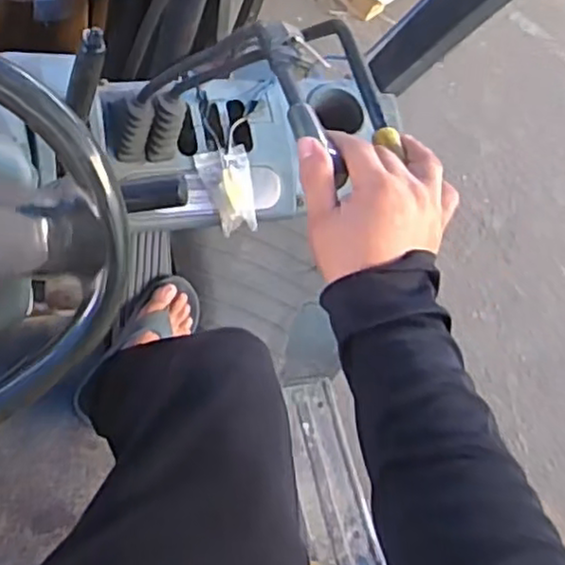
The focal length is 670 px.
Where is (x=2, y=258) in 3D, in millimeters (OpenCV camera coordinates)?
(-169, -15, 390)

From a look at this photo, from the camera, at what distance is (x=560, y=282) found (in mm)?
2167

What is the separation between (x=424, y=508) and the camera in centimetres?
41.1

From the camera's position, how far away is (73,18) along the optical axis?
149.6 centimetres

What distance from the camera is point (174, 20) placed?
105.9 centimetres

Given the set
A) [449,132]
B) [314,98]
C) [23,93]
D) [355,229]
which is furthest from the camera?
[449,132]

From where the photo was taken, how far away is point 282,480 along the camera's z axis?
60.9 centimetres

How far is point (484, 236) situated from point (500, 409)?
471 millimetres

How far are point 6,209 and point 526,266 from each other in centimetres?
195.1

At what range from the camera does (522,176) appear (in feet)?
7.258

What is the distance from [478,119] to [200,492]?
2.120 metres

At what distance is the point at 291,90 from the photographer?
1.667 feet

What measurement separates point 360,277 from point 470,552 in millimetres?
152

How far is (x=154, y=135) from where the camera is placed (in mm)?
790

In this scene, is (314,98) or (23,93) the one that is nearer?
(23,93)

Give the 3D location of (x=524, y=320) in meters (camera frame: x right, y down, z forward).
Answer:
(0.650, 0.079, 2.022)

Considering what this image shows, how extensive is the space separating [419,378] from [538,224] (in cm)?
195.2

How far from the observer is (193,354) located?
66.5 centimetres

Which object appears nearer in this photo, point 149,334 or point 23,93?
point 23,93

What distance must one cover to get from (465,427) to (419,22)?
0.595 m

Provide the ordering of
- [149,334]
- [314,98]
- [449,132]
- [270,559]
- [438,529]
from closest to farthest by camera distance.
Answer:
[438,529]
[270,559]
[314,98]
[149,334]
[449,132]

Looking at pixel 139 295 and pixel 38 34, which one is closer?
pixel 139 295

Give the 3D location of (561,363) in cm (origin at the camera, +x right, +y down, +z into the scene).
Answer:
(73.4, 18.8, 202.0)
